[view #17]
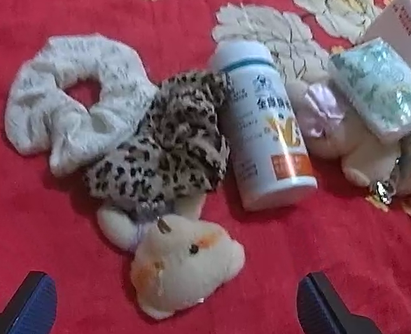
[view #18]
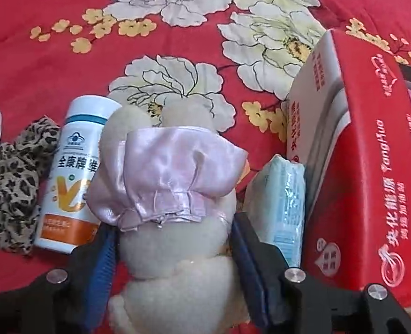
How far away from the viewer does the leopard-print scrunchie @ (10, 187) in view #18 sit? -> The photo places the leopard-print scrunchie @ (10, 187) in view #18 at a depth of 15.5 cm.
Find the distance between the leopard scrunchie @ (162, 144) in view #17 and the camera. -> The camera is separated from the leopard scrunchie @ (162, 144) in view #17 by 21.2 cm.
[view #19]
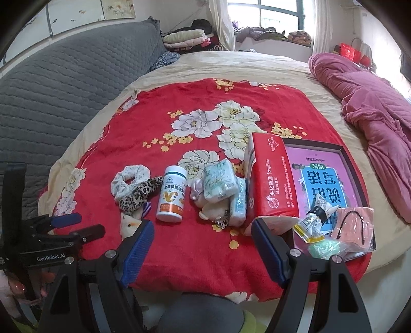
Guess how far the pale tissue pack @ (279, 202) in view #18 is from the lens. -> Seen from the camera, the pale tissue pack @ (279, 202) in view #18 lies at a depth of 15.1 cm.
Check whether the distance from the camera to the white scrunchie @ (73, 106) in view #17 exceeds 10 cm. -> yes
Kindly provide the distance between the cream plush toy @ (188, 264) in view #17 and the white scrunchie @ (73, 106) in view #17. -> The distance of the cream plush toy @ (188, 264) in view #17 from the white scrunchie @ (73, 106) in view #17 is about 11.3 cm.
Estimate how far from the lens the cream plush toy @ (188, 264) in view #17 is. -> Along the camera's viewing axis, the cream plush toy @ (188, 264) in view #17 is 19.1 cm out.
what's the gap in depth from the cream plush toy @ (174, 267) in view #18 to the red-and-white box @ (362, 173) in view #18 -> With the cream plush toy @ (174, 267) in view #18 set to zero depth, the red-and-white box @ (362, 173) in view #18 sits at 3.1 cm.
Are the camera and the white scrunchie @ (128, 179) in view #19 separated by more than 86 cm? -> no
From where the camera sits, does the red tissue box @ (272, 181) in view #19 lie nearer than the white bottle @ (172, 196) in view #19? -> yes
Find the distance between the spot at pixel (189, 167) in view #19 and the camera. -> Looking through the camera, the spot at pixel (189, 167) in view #19 is about 36.5 cm away.
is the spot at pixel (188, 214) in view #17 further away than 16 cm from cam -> yes
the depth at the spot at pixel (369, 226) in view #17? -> The scene depth at the spot at pixel (369, 226) in view #17 is 25.7 cm.
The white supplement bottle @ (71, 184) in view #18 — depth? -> The camera is separated from the white supplement bottle @ (71, 184) in view #18 by 15.9 cm.
